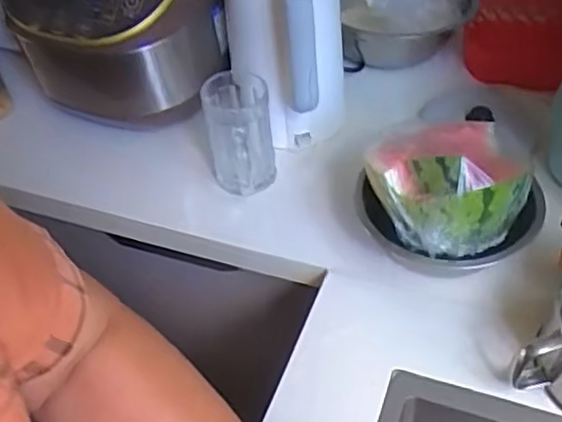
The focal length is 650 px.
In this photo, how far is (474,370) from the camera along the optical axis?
1.998ft

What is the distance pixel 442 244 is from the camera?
0.629 meters

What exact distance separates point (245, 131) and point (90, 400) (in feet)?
1.351

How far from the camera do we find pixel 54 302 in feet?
1.110

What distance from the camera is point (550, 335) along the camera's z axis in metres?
0.544

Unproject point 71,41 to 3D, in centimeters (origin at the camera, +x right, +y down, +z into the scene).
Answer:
(-22.8, -18.5, 73.3)

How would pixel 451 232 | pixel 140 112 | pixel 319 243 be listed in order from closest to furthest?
pixel 451 232 → pixel 319 243 → pixel 140 112

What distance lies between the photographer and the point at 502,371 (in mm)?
595

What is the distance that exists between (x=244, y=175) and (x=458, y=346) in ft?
0.999

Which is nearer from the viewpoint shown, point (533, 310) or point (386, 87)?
point (533, 310)

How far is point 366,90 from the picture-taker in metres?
0.992

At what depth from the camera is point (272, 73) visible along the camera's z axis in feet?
2.499

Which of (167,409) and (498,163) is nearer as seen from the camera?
(167,409)

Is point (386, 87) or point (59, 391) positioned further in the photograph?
point (386, 87)

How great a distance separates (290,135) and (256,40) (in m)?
0.137

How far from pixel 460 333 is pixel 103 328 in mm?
384

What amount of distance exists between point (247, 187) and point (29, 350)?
46.3cm

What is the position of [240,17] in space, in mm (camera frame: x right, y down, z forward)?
(-45, -216, 739)

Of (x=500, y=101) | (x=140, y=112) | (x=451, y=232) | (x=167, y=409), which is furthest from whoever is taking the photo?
(x=500, y=101)

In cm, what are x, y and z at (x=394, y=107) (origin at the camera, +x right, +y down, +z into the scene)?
(17.6, -16.0, 100.3)

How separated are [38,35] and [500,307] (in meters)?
0.583

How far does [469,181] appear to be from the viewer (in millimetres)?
602

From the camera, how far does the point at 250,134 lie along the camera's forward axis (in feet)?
2.416
